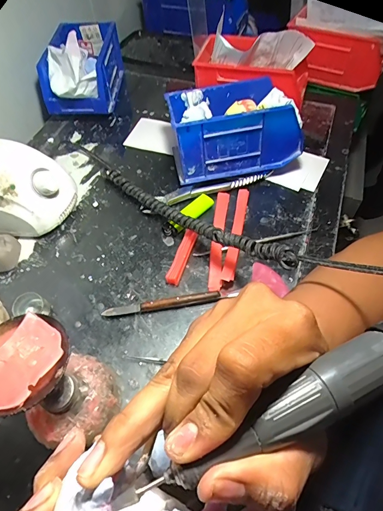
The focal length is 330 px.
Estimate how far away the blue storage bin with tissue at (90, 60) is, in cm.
57.8
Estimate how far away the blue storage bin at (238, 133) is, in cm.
47.4
